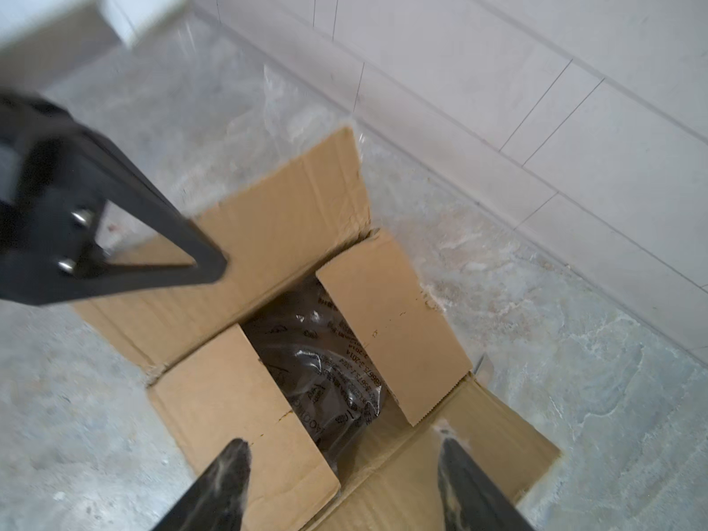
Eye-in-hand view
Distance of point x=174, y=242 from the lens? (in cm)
About 14.1 cm.
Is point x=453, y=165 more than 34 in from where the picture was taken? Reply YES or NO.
NO.
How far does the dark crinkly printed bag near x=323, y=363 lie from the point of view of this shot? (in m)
About 0.225 m.
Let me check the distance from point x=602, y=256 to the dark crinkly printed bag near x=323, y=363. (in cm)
About 46.9 cm.
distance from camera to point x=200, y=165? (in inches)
About 17.0 in.
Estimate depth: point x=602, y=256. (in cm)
About 47.2 cm.
